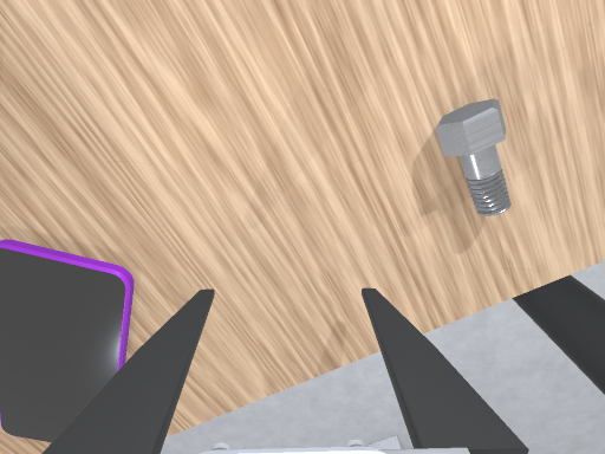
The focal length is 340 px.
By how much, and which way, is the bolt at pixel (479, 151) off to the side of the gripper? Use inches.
Right by 3.4 inches.
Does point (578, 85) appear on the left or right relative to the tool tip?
Right.
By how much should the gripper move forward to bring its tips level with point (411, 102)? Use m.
0.020 meters.
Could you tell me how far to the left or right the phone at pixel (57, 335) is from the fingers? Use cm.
Left by 14.1 centimeters.
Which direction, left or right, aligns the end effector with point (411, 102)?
Right.
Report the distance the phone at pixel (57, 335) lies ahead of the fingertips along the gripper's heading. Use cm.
2.0 centimeters.
